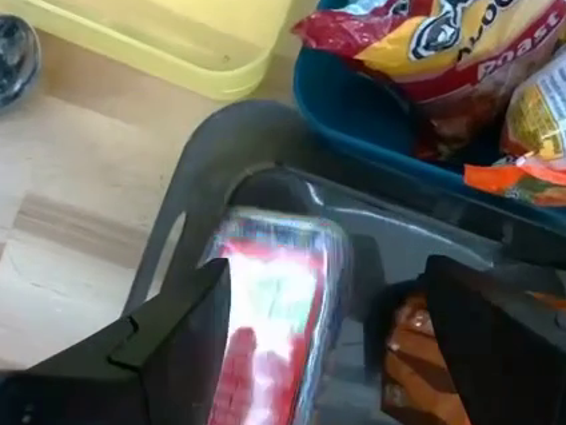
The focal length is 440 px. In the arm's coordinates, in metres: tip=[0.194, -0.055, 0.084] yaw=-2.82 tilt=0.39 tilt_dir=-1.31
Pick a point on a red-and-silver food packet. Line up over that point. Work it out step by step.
Red-and-silver food packet: pixel (270, 309)
Spot straight below the gripper: (314, 253)
Offset right in the image ~ -0.019 m
Offset up in the image ~ -0.016 m
Image right, in the arm's axes = (cos(yaw), sin(yaw)) = (cos(-2.82), sin(-2.82)) = (-0.949, -0.316)
Image up, in the arm's axes = (-sin(yaw), cos(yaw)) = (0.316, -0.949)
Move = offset right * image right + offset up * image up = -0.019 * (-0.949, -0.316) + (-0.016) * (0.316, -0.949) = (0.013, 0.021) m
New position = tip + move = (0.194, -0.055) + (0.013, 0.021) = (0.207, -0.034) m
Distance to move = sqrt(0.013**2 + 0.021**2) = 0.025 m
Lined up already (within 0.02 m)? 0.025 >= 0.02, so no
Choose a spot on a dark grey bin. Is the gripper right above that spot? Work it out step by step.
Dark grey bin: pixel (222, 138)
Spot straight below the gripper: (314, 253)
Offset right in the image ~ -0.043 m
Offset up in the image ~ 0.053 m
Image right, in the arm's axes = (cos(yaw), sin(yaw)) = (cos(-2.82), sin(-2.82)) = (-0.949, -0.316)
Image up, in the arm's axes = (-sin(yaw), cos(yaw)) = (0.316, -0.949)
Move = offset right * image right + offset up * image up = -0.043 * (-0.949, -0.316) + 0.053 * (0.316, -0.949) = (0.058, -0.037) m
New position = tip + move = (0.194, -0.055) + (0.058, -0.037) = (0.252, -0.092) m
Distance to move = sqrt(0.058**2 + (-0.037)**2) = 0.069 m
Lined up (within 0.02 m)? 0.069 >= 0.02, so no
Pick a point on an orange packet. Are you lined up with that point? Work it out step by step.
Orange packet: pixel (414, 357)
Spot straight below the gripper: (314, 253)
Offset right in the image ~ 0.040 m
Offset up in the image ~ -0.043 m
Image right, in the arm's axes = (cos(yaw), sin(yaw)) = (cos(-2.82), sin(-2.82)) = (-0.949, -0.316)
Image up, in the arm's axes = (-sin(yaw), cos(yaw)) = (0.316, -0.949)
Move = offset right * image right + offset up * image up = 0.040 * (-0.949, -0.316) + (-0.043) * (0.316, -0.949) = (-0.052, 0.028) m
New position = tip + move = (0.194, -0.055) + (-0.052, 0.028) = (0.142, -0.027) m
Distance to move = sqrt((-0.052)**2 + 0.028**2) = 0.059 m
Lined up (within 0.02 m)? 0.059 >= 0.02, so no
